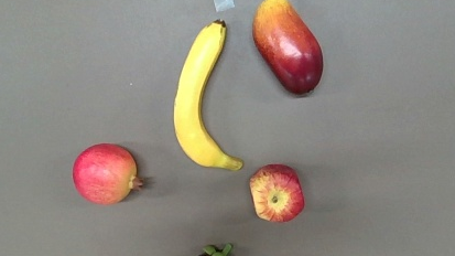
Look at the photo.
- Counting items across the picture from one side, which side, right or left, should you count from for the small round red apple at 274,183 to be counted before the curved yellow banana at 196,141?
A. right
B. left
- A. right
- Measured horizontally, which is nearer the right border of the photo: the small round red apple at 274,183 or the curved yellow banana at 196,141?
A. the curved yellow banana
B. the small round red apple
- B. the small round red apple
